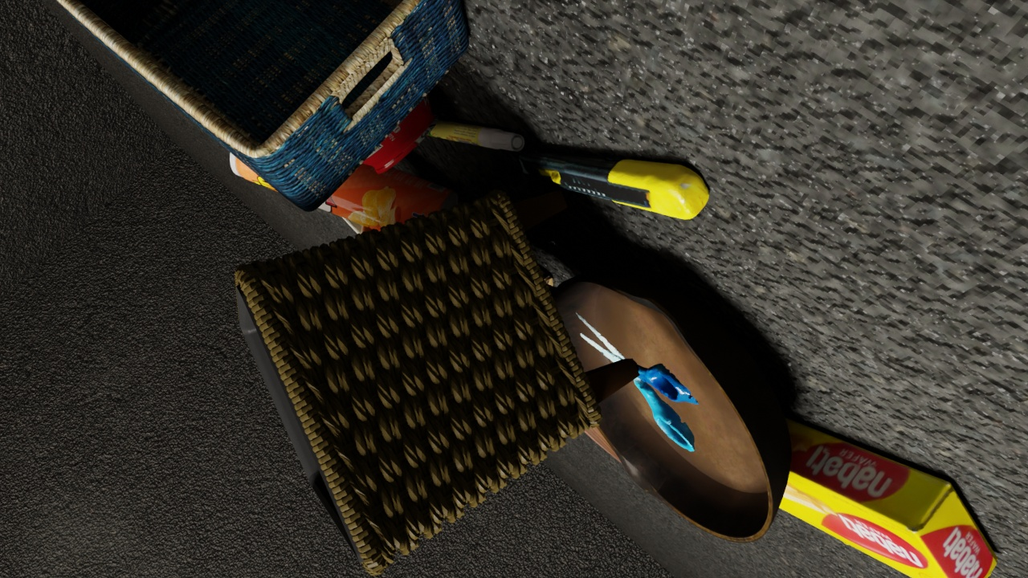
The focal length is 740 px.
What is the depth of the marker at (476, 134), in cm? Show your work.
Edge pixels: (430, 128), (524, 144)
Real size parallel to the image plane ≈ 6.9 cm
Apparent size = sqrt((524 - 430)^2 + (144 - 128)^2) = 95 px
Depth = focal length * real size / apparent size = 740 * 6.9 / 95 = 53.7 cm
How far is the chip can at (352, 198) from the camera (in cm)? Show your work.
Edge pixels: (235, 174), (451, 192)
Real size parallel to the image plane ≈ 20.9 cm
Apparent size = sqrt((451 - 235)^2 + (192 - 174)^2) = 217 px
Depth = focal length * real size / apparent size = 740 * 20.9 / 217 = 71.3 cm
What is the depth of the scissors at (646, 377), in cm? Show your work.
Edge pixels: (575, 312), (695, 450)
Real size parallel to the image plane ≈ 12.5 cm
Apparent size = sqrt((695 - 575)^2 + (450 - 312)^2) = 183 px
Depth = focal length * real size / apparent size = 740 * 12.5 / 183 = 50.5 cm
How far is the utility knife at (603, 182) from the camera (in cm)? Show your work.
Edge pixels: (522, 155), (708, 201)
Real size parallel to the image plane ≈ 11.4 cm
Apparent size = sqrt((708 - 522)^2 + (201 - 155)^2) = 192 px
Depth = focal length * real size / apparent size = 740 * 11.4 / 192 = 43.9 cm
